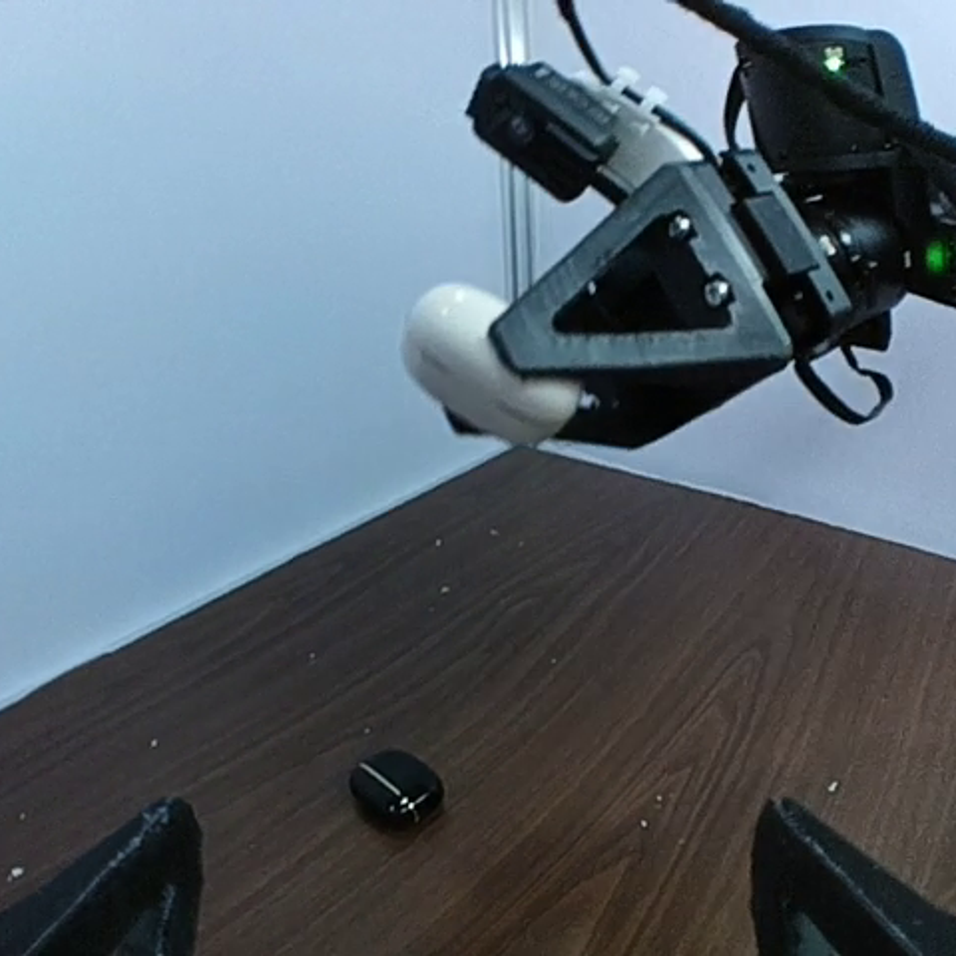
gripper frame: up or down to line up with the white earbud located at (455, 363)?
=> Up.
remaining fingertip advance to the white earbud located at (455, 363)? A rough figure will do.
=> Around 4 in.
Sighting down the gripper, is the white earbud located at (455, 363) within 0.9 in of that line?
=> No.
